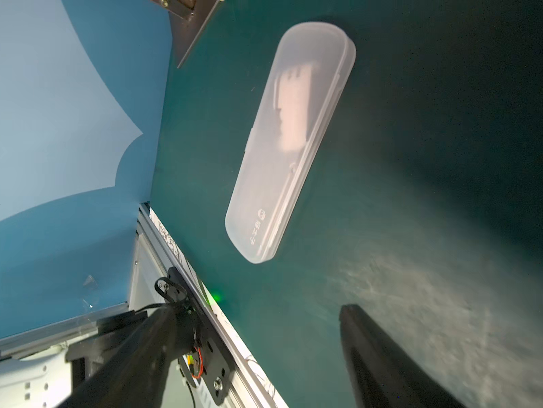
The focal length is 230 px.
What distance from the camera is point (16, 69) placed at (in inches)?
11.67

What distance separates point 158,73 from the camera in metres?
0.415

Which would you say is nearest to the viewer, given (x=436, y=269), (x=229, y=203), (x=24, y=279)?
(x=436, y=269)

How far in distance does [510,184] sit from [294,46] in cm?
17.2

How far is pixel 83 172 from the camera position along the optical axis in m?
0.414

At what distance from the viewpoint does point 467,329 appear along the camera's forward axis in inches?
5.65

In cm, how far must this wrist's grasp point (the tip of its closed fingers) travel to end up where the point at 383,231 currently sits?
11.2

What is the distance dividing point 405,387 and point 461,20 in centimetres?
17.5

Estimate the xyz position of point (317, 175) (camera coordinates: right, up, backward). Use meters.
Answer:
(0.039, 0.024, -0.202)

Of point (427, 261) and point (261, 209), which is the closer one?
point (427, 261)

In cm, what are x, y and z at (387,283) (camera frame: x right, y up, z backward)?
(7.9, -5.0, -16.9)

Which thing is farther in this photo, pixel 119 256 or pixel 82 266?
pixel 119 256

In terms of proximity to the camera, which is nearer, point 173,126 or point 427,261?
point 427,261

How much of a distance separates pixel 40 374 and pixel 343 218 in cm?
36.3

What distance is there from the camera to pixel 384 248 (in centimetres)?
16.9

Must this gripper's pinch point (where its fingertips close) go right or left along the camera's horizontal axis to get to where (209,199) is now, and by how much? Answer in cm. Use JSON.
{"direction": "left", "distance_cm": 8.6}

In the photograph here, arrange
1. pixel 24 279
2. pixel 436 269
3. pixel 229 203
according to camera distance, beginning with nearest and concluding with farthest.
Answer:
1. pixel 436 269
2. pixel 229 203
3. pixel 24 279

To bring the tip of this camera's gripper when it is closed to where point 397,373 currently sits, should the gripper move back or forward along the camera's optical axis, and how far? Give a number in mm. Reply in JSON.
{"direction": "back", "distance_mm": 27}

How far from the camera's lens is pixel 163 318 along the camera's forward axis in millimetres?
90

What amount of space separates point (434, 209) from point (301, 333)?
0.148 m

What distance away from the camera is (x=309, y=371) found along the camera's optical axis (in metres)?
0.219

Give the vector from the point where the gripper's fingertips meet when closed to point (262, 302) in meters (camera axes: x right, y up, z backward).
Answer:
(-0.007, -0.054, -0.160)

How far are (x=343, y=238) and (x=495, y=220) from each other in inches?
3.35

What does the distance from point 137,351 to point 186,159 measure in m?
0.332

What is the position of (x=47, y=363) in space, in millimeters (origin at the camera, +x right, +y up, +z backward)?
(-256, -170, -248)

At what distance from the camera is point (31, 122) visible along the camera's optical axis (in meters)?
0.333

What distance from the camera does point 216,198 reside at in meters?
0.312
